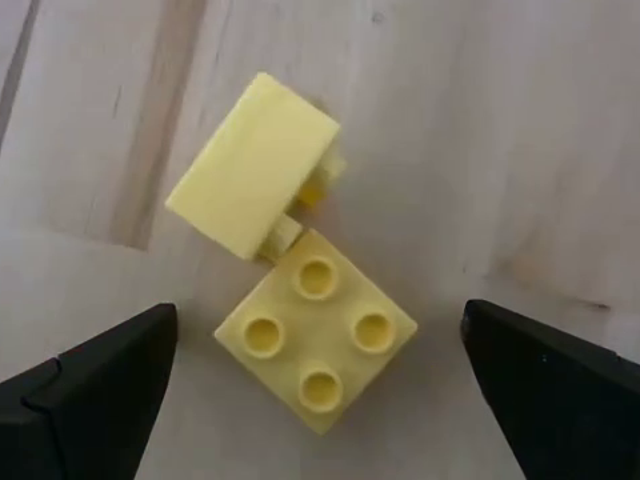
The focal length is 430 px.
Please report the distance between the fingertips and the small yellow block seen at (315, 332). No need to be exact. About 20 mm from the small yellow block seen at (315, 332).
